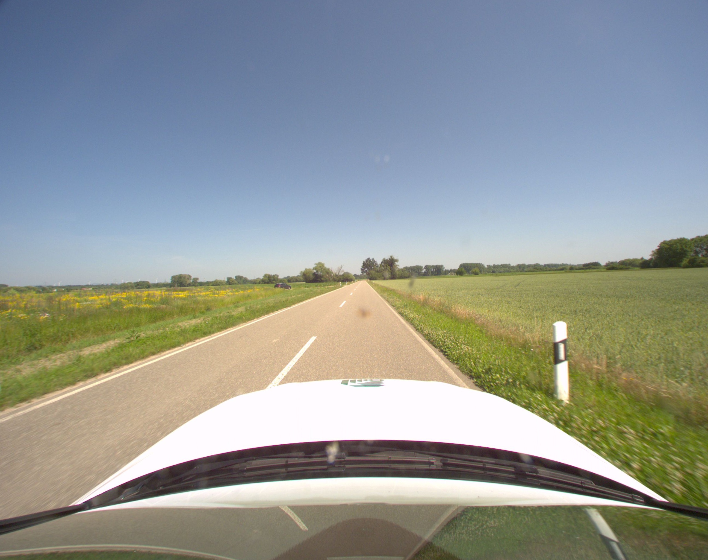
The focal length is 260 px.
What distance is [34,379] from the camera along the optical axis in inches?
163

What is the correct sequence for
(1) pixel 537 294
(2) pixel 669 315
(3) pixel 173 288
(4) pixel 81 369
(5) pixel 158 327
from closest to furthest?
1. (4) pixel 81 369
2. (2) pixel 669 315
3. (5) pixel 158 327
4. (1) pixel 537 294
5. (3) pixel 173 288

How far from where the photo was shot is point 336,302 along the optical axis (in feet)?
58.7

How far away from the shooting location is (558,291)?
67.8 feet

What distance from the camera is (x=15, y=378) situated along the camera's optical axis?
3.95 metres

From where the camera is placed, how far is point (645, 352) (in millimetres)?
6076

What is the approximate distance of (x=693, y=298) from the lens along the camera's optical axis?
13.3 meters

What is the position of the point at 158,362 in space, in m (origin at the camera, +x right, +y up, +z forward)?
(-3.89, -1.60, 5.13)

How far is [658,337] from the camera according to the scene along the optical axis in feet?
23.8

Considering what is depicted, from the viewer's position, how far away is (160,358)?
5.50m

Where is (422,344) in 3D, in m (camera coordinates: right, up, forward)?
(1.46, -1.50, 6.08)

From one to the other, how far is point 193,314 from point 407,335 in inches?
575

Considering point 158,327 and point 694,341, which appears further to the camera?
point 158,327

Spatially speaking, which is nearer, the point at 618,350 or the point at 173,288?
the point at 618,350

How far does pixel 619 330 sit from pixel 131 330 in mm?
18488

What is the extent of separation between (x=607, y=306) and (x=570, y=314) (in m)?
3.34

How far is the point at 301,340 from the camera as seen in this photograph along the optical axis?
6.73 metres

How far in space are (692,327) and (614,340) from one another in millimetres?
3216

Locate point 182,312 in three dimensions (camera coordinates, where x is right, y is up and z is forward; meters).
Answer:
(-11.16, -2.10, 16.73)

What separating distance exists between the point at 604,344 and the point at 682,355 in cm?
127

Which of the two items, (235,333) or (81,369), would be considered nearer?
(81,369)

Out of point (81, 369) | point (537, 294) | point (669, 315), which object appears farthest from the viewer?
point (537, 294)

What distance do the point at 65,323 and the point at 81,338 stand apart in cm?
78
